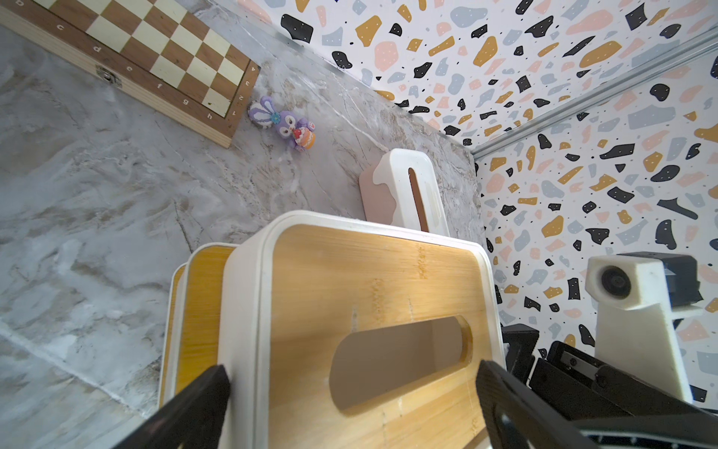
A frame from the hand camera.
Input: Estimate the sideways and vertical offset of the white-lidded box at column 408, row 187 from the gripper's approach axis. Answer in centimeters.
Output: 9.1 cm to the right; 3.9 cm down
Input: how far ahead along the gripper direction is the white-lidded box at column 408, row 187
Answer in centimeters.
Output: 35.1 cm
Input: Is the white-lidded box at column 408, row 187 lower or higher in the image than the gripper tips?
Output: higher
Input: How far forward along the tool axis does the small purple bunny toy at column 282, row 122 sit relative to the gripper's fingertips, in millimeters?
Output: 330 mm
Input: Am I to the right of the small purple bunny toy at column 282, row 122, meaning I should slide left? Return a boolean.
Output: true
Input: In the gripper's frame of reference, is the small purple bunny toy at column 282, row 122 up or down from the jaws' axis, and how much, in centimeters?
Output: 5.7 cm up
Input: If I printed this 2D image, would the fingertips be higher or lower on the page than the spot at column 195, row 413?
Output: higher
